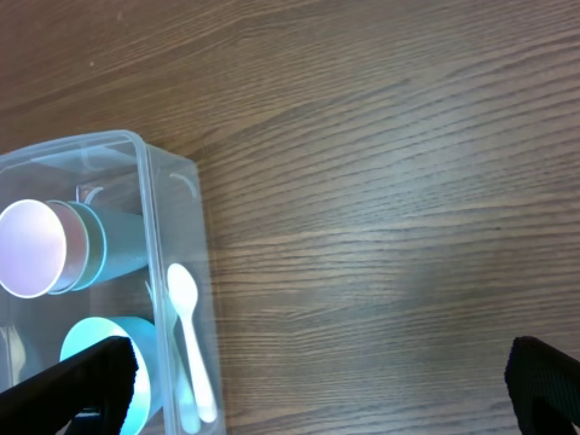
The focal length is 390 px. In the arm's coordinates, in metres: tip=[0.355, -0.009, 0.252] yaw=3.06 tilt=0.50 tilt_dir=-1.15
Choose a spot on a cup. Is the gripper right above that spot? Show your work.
Cup: pixel (38, 242)
Where the gripper would land: (392, 258)
Error right in the picture ≈ -0.256 m
Error up in the picture ≈ 0.016 m
Picture right, in the arm's axes = (cos(yaw), sin(yaw)) = (cos(3.06), sin(3.06)) = (-0.997, 0.082)
Picture up, in the arm's axes = (-sin(yaw), cos(yaw)) = (-0.082, -0.997)
Move = error right * picture right + error up * picture up = -0.256 * (-0.997, 0.082) + 0.016 * (-0.082, -0.997) = (0.254, -0.037) m
Goal = tip + move = (0.355, -0.009) + (0.254, -0.037) = (0.609, -0.046) m
Distance to move = sqrt(0.254^2 + (-0.037)^2) = 0.257 m
Lined up (within 0.02 m)? 0.257 >= 0.02, so no
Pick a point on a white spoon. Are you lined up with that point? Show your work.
White spoon: pixel (183, 289)
Where the gripper would land: (392, 258)
Error right in the picture ≈ -0.200 m
Error up in the picture ≈ -0.034 m
Picture right, in the arm's axes = (cos(yaw), sin(yaw)) = (cos(3.06), sin(3.06)) = (-0.997, 0.082)
Picture up, in the arm's axes = (-sin(yaw), cos(yaw)) = (-0.082, -0.997)
Move = error right * picture right + error up * picture up = -0.200 * (-0.997, 0.082) + (-0.034) * (-0.082, -0.997) = (0.202, 0.017) m
Goal = tip + move = (0.355, -0.009) + (0.202, 0.017) = (0.557, 0.008) m
Distance to move = sqrt(0.202^2 + 0.017^2) = 0.203 m
Lined up (within 0.02 m)? 0.203 >= 0.02, so no
